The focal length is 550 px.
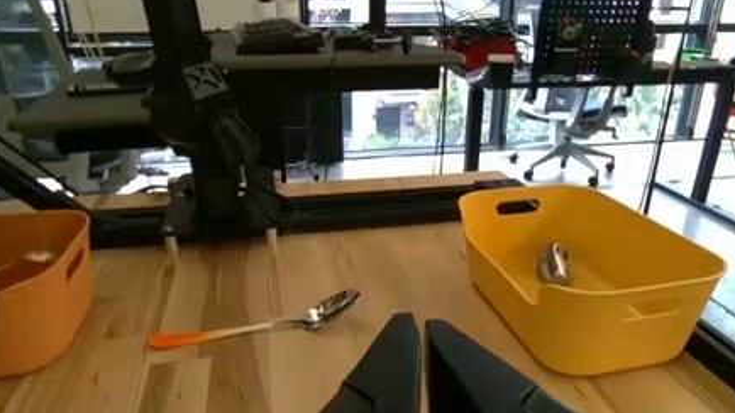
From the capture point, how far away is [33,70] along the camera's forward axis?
9.673ft

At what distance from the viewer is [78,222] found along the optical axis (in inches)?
18.64

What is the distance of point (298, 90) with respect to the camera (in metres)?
0.999

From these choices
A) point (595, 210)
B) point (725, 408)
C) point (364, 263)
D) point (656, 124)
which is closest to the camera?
point (725, 408)

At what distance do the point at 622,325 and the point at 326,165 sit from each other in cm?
297.2

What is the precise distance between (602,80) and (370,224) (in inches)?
76.46

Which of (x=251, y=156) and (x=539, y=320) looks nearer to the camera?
(x=539, y=320)

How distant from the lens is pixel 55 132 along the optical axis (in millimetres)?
899

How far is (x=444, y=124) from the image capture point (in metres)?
2.991

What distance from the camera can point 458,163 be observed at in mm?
3236

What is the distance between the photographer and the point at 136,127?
918 mm

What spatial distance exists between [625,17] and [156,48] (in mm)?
2103

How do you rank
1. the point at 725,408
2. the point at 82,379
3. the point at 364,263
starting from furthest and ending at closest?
the point at 364,263, the point at 82,379, the point at 725,408

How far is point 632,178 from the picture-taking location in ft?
10.860

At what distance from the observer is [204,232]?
0.598 meters

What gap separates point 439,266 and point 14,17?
3.136 meters

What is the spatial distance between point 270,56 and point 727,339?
851 millimetres

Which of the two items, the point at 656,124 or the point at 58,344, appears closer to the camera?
the point at 58,344

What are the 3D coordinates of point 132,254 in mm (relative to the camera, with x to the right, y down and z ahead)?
(-248, 52, 583)

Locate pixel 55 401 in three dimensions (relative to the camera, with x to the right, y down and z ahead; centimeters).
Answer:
(-21.3, 13.4, 36.9)

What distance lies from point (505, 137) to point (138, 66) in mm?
2727

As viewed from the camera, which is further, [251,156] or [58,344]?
[251,156]

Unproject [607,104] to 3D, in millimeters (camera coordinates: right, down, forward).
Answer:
(1427, -606, 3274)
